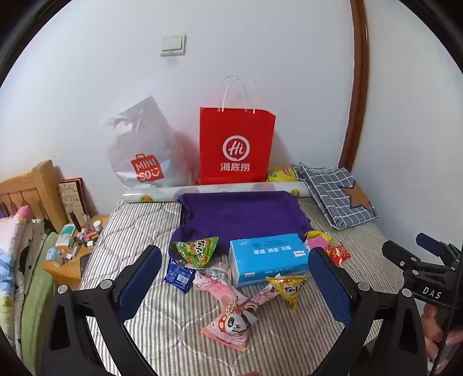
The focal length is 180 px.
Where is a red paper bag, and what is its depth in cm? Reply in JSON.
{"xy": [235, 137], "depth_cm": 52.3}
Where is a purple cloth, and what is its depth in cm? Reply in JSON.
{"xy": [229, 216], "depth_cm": 49.7}
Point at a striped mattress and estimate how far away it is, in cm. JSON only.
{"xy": [290, 341], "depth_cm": 22.1}
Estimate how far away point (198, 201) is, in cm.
52.4
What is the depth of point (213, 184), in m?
0.557
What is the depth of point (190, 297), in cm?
28.9
